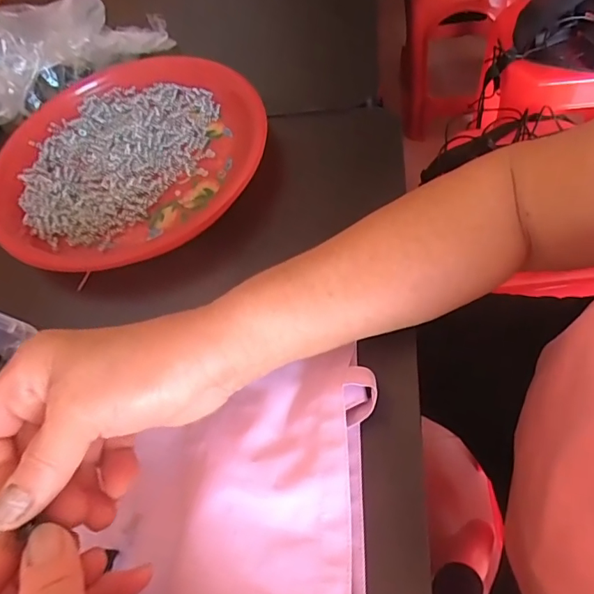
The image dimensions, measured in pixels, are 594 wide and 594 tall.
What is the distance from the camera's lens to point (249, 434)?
0.305m

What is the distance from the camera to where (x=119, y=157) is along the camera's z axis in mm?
468

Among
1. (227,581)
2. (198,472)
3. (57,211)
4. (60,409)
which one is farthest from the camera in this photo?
(57,211)

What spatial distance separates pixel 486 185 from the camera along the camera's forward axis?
29.1 cm

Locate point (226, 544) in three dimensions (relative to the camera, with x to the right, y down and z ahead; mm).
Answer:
(-34, 134, 283)

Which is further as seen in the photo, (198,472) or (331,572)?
(198,472)

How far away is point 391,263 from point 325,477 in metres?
0.128

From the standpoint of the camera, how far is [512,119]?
2.428ft

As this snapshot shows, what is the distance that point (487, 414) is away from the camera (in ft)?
1.683

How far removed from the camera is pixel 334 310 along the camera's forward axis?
274mm

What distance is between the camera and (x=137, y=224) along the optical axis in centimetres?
43.3

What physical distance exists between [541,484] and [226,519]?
20.4 centimetres

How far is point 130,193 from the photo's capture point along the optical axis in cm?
44.4

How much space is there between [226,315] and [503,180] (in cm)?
19.4

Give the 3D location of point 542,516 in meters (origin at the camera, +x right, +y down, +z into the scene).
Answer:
(0.164, 0.145, 0.298)

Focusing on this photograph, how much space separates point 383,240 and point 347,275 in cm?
3.3

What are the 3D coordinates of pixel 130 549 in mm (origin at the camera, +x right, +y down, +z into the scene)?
(-92, 146, 315)

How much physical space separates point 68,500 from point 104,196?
264mm

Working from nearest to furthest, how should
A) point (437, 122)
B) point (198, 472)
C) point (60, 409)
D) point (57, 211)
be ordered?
point (60, 409) → point (198, 472) → point (57, 211) → point (437, 122)

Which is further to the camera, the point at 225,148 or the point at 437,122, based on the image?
the point at 437,122

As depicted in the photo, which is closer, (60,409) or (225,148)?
(60,409)

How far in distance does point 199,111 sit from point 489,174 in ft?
0.972

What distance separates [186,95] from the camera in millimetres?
494
